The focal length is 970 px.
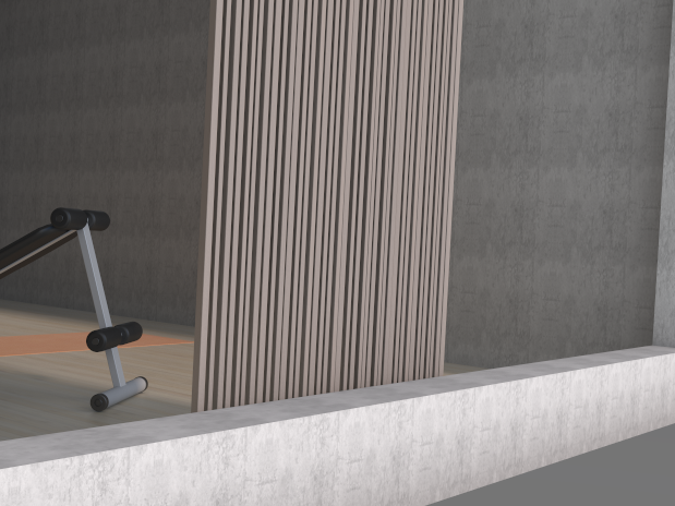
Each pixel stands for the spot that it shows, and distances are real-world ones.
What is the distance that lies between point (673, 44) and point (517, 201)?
1195 millimetres

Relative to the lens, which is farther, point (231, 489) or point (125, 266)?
point (125, 266)

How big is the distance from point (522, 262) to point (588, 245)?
38cm

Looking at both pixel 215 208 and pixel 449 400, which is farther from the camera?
pixel 449 400

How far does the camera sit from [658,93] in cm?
491

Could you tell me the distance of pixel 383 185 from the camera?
2845 millimetres

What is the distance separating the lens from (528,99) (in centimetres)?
533

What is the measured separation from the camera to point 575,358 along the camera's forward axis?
3.84m

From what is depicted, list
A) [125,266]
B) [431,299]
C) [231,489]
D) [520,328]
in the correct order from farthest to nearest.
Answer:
[125,266] > [520,328] > [431,299] > [231,489]

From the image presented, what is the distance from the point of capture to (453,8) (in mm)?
3108

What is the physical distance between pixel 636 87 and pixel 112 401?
306 centimetres

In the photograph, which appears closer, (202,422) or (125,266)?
(202,422)

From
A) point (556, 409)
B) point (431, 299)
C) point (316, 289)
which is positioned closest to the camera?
point (316, 289)

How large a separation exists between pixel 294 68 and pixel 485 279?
3.16m

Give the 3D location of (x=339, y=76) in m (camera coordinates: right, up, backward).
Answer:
(0.01, 0.48, -2.65)

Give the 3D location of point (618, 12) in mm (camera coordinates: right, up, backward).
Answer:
(1431, 1226, -5038)

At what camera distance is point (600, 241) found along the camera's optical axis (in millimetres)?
5069

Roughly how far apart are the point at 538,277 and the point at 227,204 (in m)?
3.25

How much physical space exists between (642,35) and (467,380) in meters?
2.67

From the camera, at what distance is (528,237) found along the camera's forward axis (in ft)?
17.4

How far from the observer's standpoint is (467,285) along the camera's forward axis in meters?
5.54

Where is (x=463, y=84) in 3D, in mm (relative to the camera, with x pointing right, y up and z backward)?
(718, 960, -5576)

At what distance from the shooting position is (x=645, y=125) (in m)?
4.94
